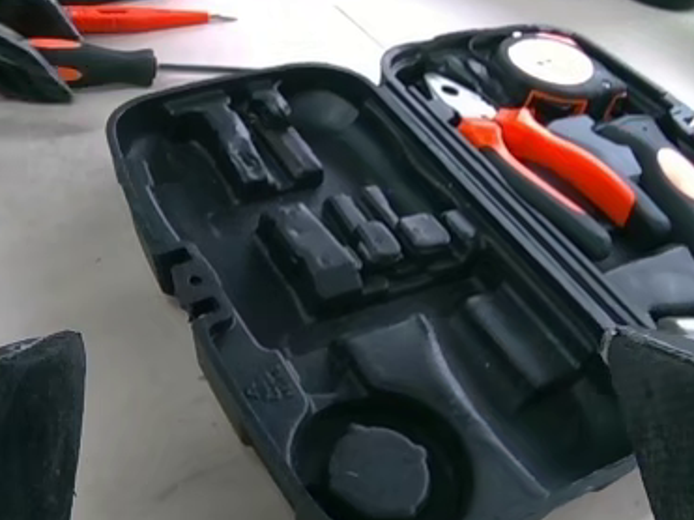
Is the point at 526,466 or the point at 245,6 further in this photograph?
the point at 245,6

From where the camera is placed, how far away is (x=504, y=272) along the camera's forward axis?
30.4cm

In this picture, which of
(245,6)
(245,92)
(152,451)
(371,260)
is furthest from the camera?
(245,6)

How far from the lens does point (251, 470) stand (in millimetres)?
249

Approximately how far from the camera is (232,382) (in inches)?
9.51

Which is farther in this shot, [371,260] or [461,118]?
[461,118]

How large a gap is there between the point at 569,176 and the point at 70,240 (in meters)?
0.222

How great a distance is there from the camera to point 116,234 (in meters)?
0.313

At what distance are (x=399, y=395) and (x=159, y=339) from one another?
9.4 cm

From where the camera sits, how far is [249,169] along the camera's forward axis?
0.326m

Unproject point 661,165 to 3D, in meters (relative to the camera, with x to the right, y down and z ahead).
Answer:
(0.139, -0.042, 0.347)

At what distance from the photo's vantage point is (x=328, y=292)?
0.283m

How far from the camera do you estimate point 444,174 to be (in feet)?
1.085

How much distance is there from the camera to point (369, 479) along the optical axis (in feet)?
0.770

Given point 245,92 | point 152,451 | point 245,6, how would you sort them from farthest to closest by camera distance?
point 245,6 → point 245,92 → point 152,451

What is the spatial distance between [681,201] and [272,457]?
21.5 cm

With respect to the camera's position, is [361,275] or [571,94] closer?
[361,275]

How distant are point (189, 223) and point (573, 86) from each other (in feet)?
0.661

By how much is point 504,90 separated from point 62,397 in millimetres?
334

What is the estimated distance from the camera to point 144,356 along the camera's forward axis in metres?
0.273

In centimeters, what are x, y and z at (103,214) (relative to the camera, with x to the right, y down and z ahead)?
(-10.8, -2.0, 32.1)

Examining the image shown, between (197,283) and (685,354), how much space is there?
0.674 ft

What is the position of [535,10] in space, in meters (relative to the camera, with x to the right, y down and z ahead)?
(0.123, -0.164, 0.505)
